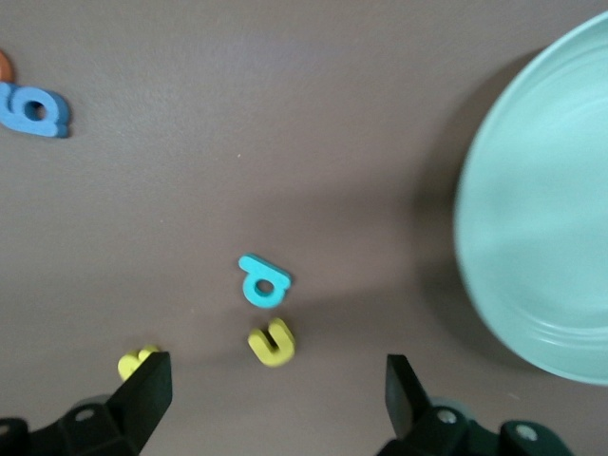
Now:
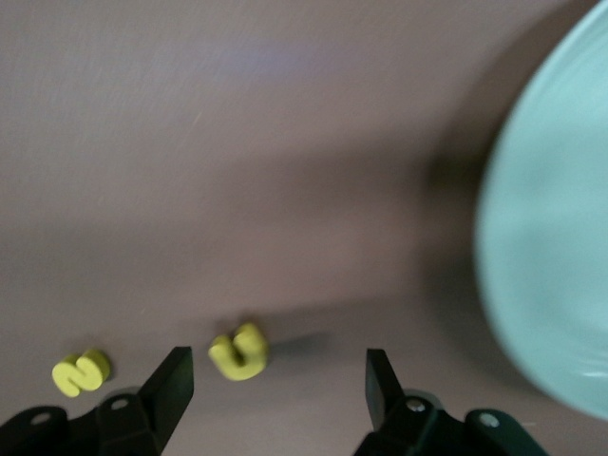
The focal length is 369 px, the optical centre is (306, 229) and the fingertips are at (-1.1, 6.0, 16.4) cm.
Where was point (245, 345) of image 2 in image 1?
[278, 333]
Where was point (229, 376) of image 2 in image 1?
[265, 361]
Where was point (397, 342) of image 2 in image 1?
[400, 330]
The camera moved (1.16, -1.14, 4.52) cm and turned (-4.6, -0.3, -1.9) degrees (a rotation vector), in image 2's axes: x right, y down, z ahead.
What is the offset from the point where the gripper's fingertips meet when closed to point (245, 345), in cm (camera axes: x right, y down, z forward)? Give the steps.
Same point in image 1: (278, 333)
Lens distortion: small
Corrected for the turn = (278, 333) rotated by (4.6, 0.3, 1.9) degrees = (278, 301)
Shift in y = 301 − 345 = -44 px
Pixels from centre = 301 − 229 = 72 px
Depth = (focal length × move down − pixels from centre × move ahead) / shift = (369 × (-1.14) − 72 × 4.52) / (-44) = (-420.66 − 325.44) / (-44) = -746.1 / (-44) = 17.0 cm
Right of the camera = (x − centre x) × depth / focal length = (245 − 306) × 17.0 / 369 = -2.8 cm
Down from the camera = (y − centre y) × depth / focal length = (345 − 229) × 17.0 / 369 = 5.3 cm
Offset = (right, down, depth) − fingertips = (-2.8, 5.3, 17.0) − (-1.1, 6.0, 16.4) = (-1.7, -0.7, 0.6) cm
Between the fingers? maybe
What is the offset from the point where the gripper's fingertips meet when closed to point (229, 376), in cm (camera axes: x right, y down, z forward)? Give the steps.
Same point in image 1: (265, 361)
Lens distortion: small
Corrected for the turn = (265, 361) rotated by (4.6, 0.3, 1.9) degrees = (264, 327)
Shift in y = 327 − 376 = -49 px
Pixels from centre = 327 − 229 = 98 px
Depth = (focal length × move down − pixels from centre × move ahead) / shift = (369 × (-1.14) − 98 × 4.52) / (-49) = (-420.66 − 442.96) / (-49) = -863.62 / (-49) = 17.6 cm
Right of the camera = (x − centre x) × depth / focal length = (229 − 306) × 17.6 / 369 = -3.7 cm
Down from the camera = (y − centre y) × depth / focal length = (376 − 229) × 17.6 / 369 = 7.0 cm
Offset = (right, down, depth) − fingertips = (-3.7, 7.0, 17.6) − (-1.1, 6.0, 16.4) = (-2.6, 1.0, 1.2) cm
Between the fingers? maybe
